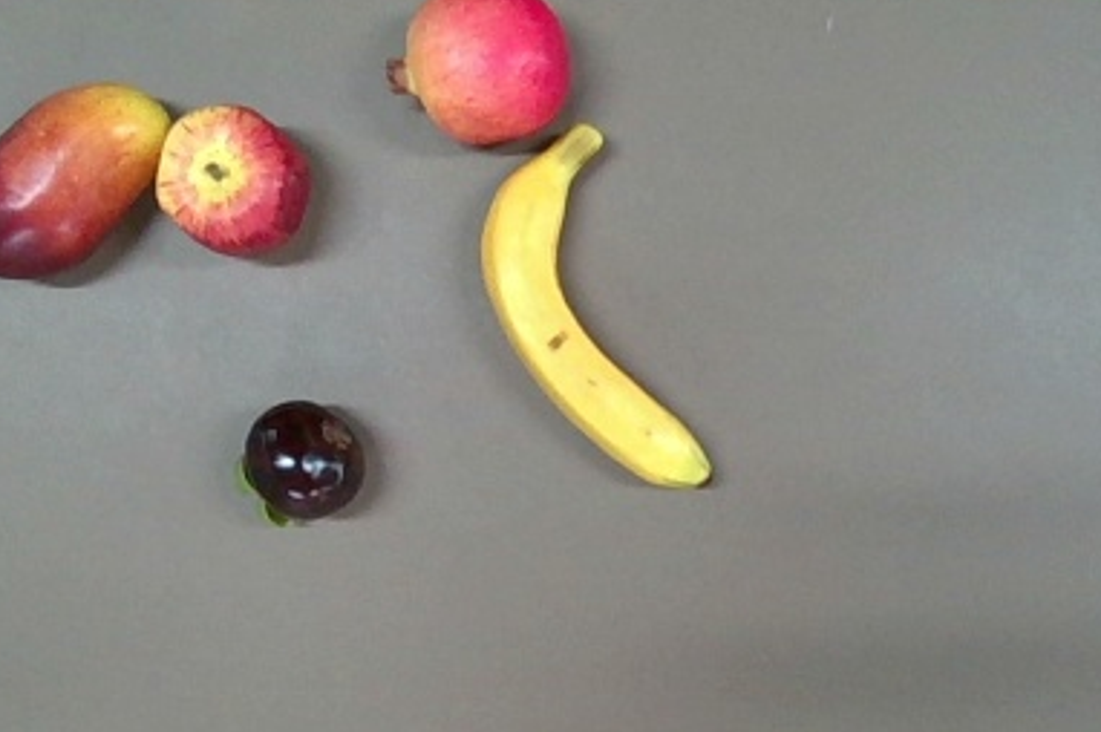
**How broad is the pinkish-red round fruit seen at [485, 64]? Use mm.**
77

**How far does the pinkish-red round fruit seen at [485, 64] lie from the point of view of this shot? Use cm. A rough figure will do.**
51

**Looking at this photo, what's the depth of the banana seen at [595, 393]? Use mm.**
560

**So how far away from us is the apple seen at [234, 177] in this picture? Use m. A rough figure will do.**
0.52

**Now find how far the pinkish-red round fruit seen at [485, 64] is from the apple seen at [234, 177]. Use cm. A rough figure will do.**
13

